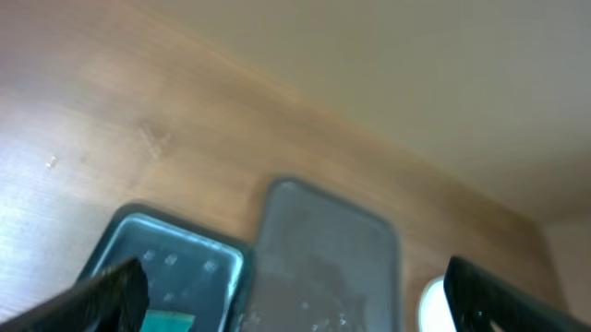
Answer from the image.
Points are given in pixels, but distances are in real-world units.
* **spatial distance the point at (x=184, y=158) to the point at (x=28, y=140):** 192mm.
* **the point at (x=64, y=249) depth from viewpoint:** 348mm.
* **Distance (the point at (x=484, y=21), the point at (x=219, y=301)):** 576mm.
